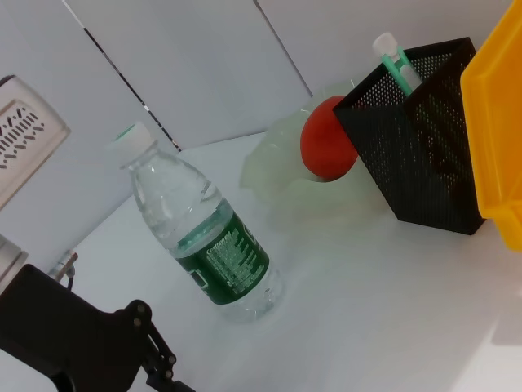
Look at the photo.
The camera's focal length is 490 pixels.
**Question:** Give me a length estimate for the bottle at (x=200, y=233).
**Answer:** Estimated 0.177 metres.

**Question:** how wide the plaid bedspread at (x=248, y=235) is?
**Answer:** No plaid bedspread in view, so I can't say.

